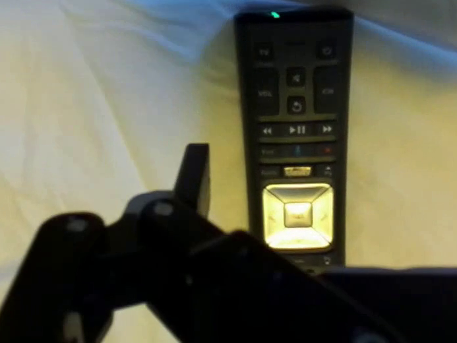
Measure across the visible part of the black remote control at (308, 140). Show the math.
Actual span ≈ 4.3 cm
Edge pixels: (244, 140), (346, 140)
Span in pixels = 346 - 244 = 102 px
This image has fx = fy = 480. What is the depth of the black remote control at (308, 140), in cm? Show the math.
Distance = focal length * actual span / span in pixels = 480 * 4.3 / 102 = 20.2 cm
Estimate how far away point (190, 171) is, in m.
0.135
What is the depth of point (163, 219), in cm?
11.0
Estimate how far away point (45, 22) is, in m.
0.224
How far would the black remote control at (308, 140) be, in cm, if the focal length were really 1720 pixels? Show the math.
Distance = focal length * actual span / span in pixels = 1720 * 4.3 / 102 = 72.5 cm
